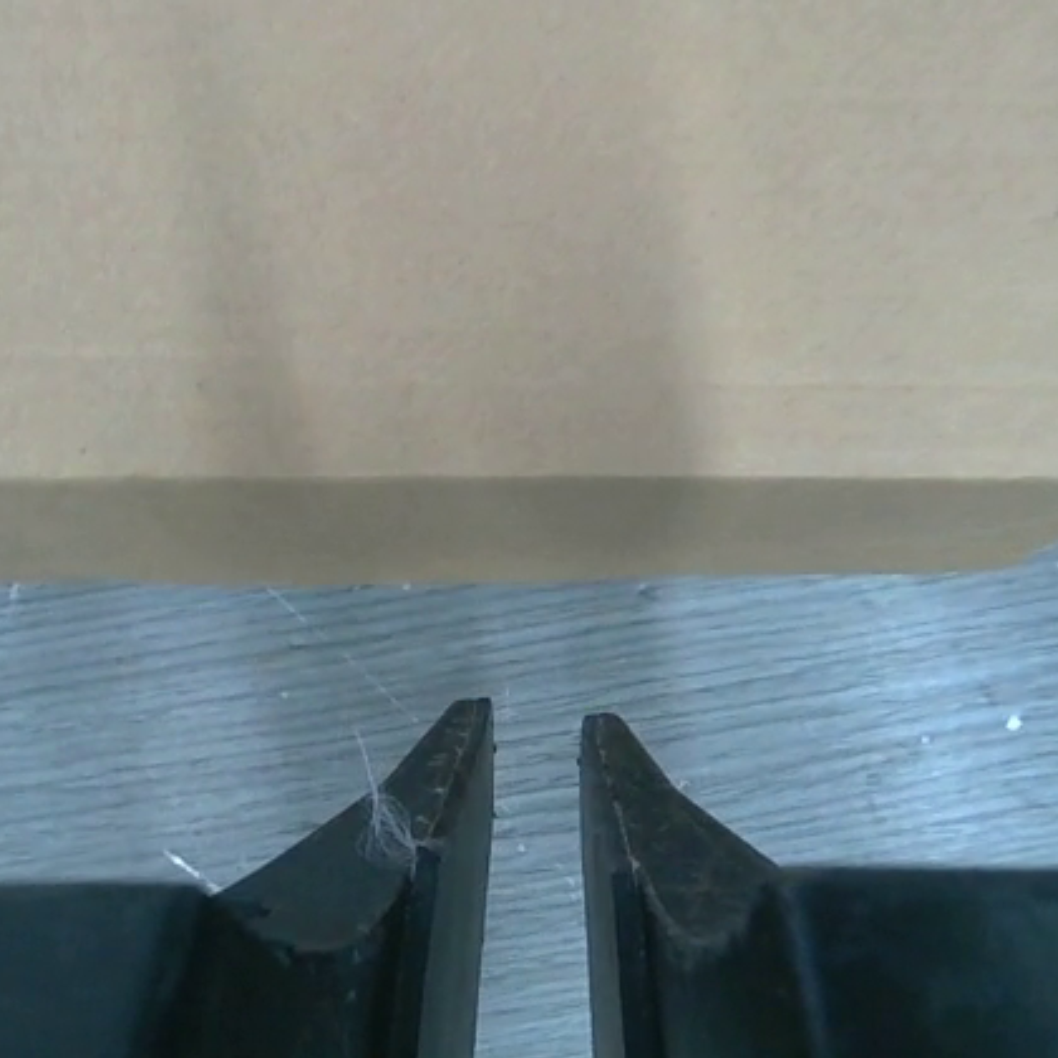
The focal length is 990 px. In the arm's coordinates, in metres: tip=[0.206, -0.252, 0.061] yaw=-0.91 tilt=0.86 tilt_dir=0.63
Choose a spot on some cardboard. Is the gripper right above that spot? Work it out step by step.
Cardboard: pixel (212, 290)
Going straight down, the gripper lands at: (517, 687)
Offset right in the image ≈ -0.045 m
Offset up in the image ≈ 0.061 m
Image right, in the arm's axes = (cos(yaw), sin(yaw)) = (cos(-0.91), sin(-0.91)) = (0.614, -0.790)
Image up, in the arm's axes = (-sin(yaw), cos(yaw)) = (0.790, 0.614)
Move = offset right × image right + offset up × image up = -0.045 × (0.614, -0.790) + 0.061 × (0.790, 0.614) = (0.021, 0.073) m
Target = tip + move = (0.206, -0.252) + (0.021, 0.073) = (0.227, -0.179) m
Distance to move = √(0.021² + 0.073²) = 0.076 m
Lined up (within 0.02 m)? 0.076 ≥ 0.02, so no
